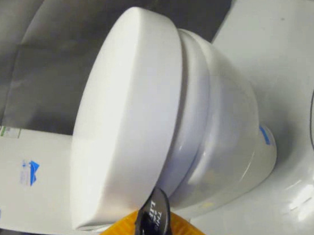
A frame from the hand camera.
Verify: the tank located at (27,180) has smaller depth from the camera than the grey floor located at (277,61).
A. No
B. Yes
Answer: B. Yes
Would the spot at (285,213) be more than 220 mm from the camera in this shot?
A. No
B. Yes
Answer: B. Yes
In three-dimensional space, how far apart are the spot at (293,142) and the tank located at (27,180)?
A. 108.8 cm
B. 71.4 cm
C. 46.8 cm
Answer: B. 71.4 cm
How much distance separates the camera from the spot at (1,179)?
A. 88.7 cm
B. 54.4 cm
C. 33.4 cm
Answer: C. 33.4 cm
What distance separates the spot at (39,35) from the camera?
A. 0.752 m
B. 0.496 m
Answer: B. 0.496 m
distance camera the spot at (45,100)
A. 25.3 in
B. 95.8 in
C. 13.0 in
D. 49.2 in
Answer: A. 25.3 in
